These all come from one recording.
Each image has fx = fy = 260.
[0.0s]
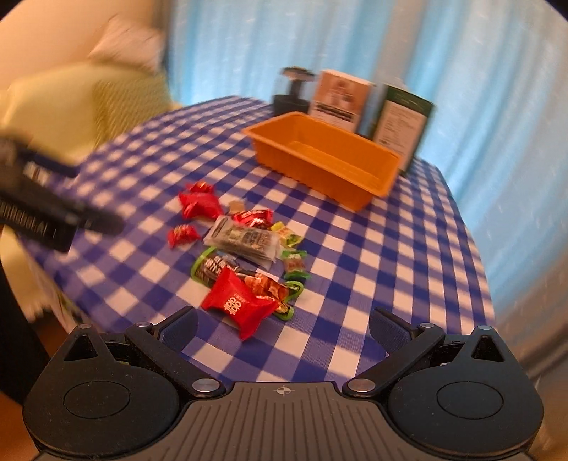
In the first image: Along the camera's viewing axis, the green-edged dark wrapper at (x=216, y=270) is 26.6cm out.
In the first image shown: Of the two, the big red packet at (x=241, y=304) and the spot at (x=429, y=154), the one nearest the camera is the big red packet at (x=241, y=304).
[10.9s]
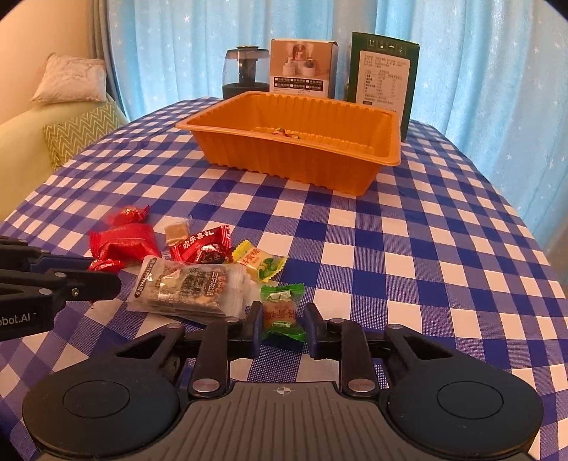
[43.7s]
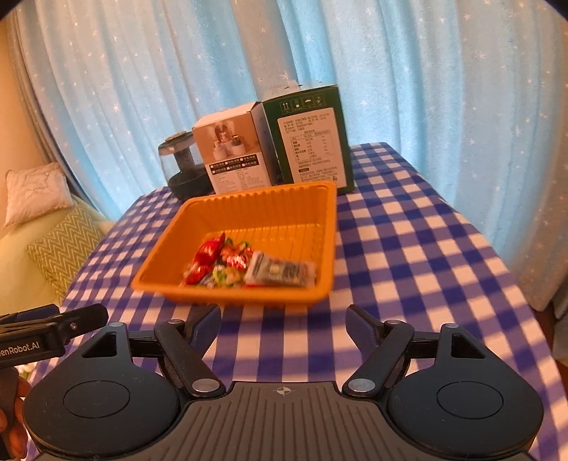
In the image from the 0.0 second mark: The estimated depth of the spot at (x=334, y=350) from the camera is 24.2cm.
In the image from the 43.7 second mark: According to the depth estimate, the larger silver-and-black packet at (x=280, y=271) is 32.0cm from the camera.
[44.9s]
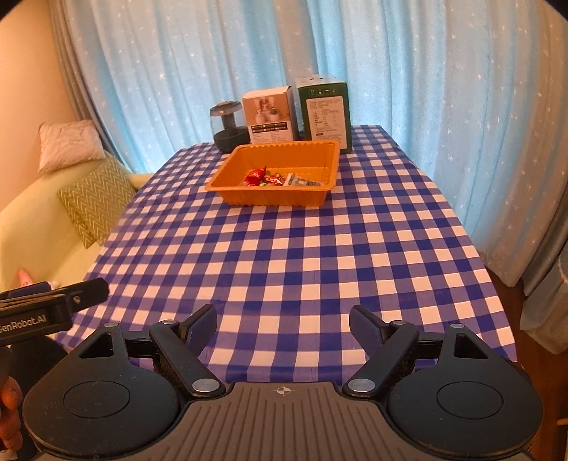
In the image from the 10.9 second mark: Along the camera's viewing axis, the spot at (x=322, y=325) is 10.1cm out.
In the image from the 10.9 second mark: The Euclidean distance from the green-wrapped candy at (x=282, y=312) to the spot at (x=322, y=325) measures 6.5cm.
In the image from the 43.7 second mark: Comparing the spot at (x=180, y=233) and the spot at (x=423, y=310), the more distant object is the spot at (x=180, y=233).
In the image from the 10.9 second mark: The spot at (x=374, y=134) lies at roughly 38.4cm from the camera.
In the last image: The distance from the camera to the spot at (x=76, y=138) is 109.9cm.
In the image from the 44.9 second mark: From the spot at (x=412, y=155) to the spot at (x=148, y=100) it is 130.1cm.
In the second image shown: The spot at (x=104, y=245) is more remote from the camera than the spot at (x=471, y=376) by 13.0cm.
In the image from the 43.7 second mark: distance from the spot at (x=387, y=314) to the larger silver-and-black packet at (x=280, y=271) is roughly 13.6cm
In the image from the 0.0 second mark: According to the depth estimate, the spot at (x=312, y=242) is 35.4cm from the camera.
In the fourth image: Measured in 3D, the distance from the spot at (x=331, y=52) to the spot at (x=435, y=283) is 88.6cm.
